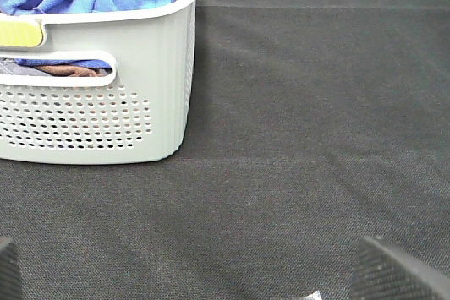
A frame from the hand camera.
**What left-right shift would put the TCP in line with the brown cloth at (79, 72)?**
92 mm to the left.

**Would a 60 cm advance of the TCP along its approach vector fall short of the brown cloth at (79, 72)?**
No.

